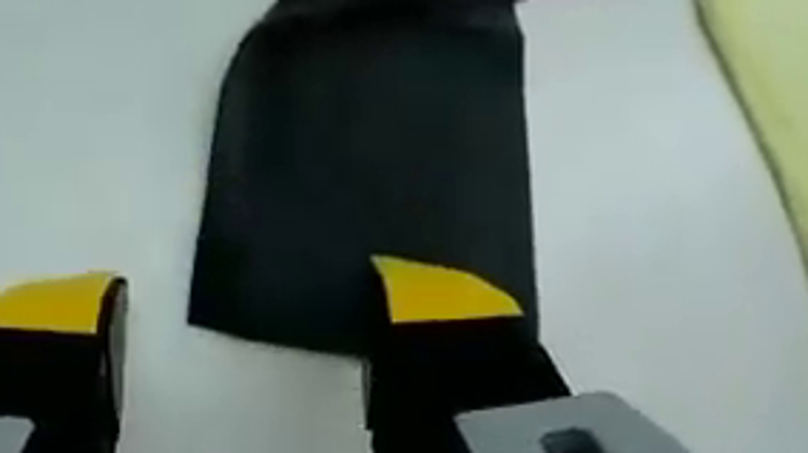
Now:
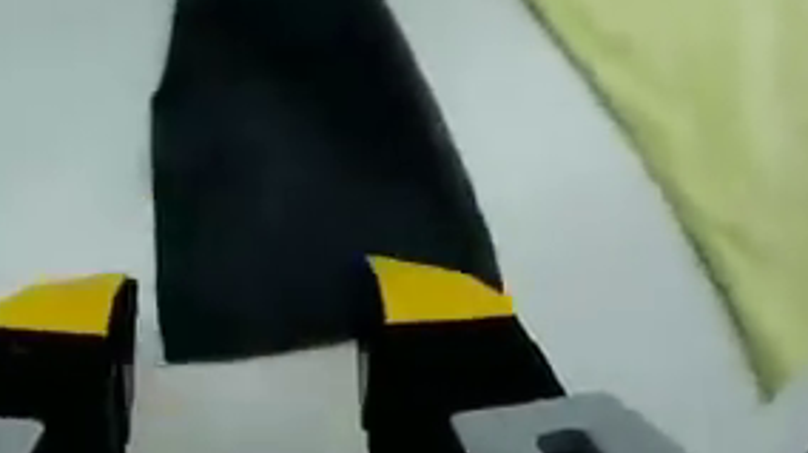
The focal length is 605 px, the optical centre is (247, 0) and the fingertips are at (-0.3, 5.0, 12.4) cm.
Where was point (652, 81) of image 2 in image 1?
[805, 157]
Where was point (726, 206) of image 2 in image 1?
out of view
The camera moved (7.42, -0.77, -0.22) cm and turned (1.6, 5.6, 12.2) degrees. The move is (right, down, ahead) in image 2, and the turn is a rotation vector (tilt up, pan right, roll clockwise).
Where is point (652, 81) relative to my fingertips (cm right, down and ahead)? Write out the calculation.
In image 1: (805, 157)
Lens distortion: too large to triangulate
Depth ≈ 18.7 cm
Right of the camera ≈ 15.1 cm
Down from the camera ≈ 3.0 cm
Offset = (right, down, depth) − fingertips = (15.1, 3.0, 18.7) − (-0.3, 5.0, 12.4) = (15.4, -2.0, 6.3) cm
Between the fingers? no
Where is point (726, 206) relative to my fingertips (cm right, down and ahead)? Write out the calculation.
In image 1: out of view, so can't triangulate
Depth ≈ 15.1 cm
Right of the camera ≈ 16.7 cm
Down from the camera ≈ 7.2 cm
Offset = (right, down, depth) − fingertips = (16.7, 7.2, 15.1) − (-0.3, 5.0, 12.4) = (17.0, 2.2, 2.7) cm
Between the fingers? no
